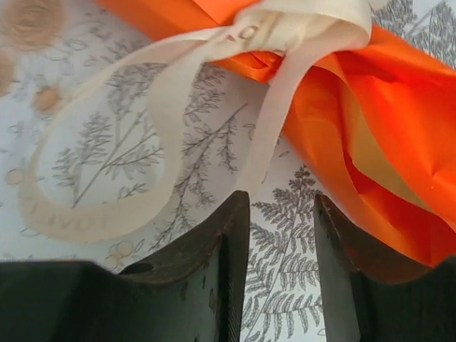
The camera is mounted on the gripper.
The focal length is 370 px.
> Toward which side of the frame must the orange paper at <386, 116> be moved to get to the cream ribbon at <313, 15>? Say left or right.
Left.
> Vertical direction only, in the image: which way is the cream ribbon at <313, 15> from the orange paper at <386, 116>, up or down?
Up.
